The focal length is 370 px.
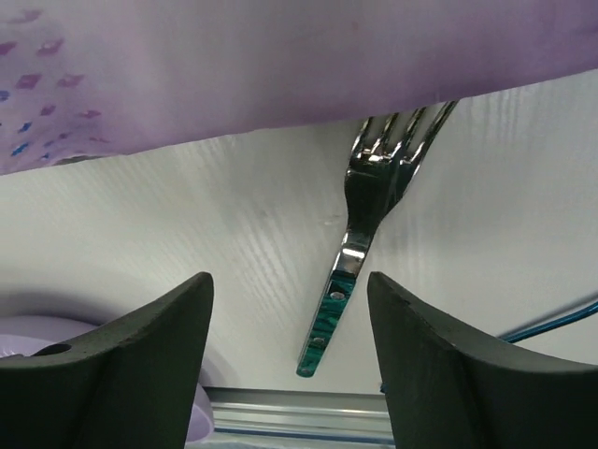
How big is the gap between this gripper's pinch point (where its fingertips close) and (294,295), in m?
0.05

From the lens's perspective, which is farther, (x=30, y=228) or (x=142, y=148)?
(x=30, y=228)

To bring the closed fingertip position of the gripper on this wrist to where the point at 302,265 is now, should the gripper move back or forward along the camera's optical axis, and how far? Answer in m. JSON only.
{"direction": "forward", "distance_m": 0.025}

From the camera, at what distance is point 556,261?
148 mm

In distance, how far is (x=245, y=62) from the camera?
0.11m

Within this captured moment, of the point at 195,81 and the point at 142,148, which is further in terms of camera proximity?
the point at 142,148

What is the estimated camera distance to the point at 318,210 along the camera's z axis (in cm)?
14.8

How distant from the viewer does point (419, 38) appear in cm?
9.7

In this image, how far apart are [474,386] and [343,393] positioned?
23.4 cm

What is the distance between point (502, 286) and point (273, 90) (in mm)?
132

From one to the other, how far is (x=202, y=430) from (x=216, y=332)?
0.403 ft

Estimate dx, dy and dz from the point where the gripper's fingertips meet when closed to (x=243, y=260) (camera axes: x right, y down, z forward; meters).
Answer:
(-0.023, -0.004, 0.029)

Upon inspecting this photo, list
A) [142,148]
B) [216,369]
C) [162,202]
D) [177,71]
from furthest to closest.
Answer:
[216,369] → [162,202] → [142,148] → [177,71]

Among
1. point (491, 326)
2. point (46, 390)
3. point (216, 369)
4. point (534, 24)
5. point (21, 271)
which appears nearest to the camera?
point (46, 390)

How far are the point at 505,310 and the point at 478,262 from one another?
39 millimetres

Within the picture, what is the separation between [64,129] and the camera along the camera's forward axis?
0.439 ft

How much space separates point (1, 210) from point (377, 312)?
7.35 inches

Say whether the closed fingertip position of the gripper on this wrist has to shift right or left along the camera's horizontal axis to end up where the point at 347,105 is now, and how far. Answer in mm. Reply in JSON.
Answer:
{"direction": "right", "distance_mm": 19}

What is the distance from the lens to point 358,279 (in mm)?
175

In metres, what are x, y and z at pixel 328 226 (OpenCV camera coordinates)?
(0.012, 0.000, 0.154)

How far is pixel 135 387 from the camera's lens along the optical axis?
7.5 centimetres

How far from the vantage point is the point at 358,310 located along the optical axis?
0.19 m

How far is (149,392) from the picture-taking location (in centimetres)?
8.3

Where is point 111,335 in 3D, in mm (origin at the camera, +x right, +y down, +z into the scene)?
(-43, 25, 83)

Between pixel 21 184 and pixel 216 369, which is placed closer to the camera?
pixel 21 184

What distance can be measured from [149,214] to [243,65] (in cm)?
8.7

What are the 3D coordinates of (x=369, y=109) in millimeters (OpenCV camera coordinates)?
(22, -37, 114)
